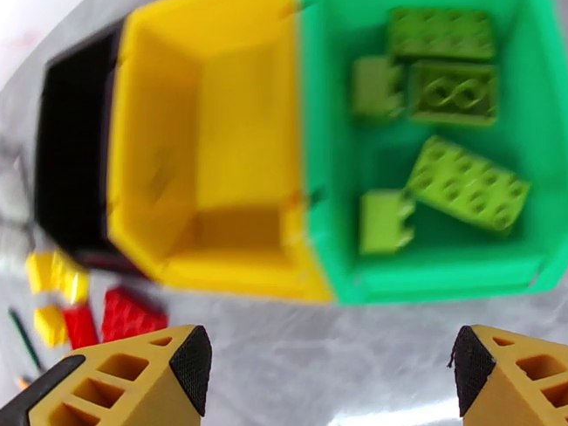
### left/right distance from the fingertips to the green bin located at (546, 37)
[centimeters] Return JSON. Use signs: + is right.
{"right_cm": 9.1}

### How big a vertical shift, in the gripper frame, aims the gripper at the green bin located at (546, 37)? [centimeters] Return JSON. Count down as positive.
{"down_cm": -7.4}

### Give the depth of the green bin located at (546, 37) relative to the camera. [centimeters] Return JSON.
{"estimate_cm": 12.9}

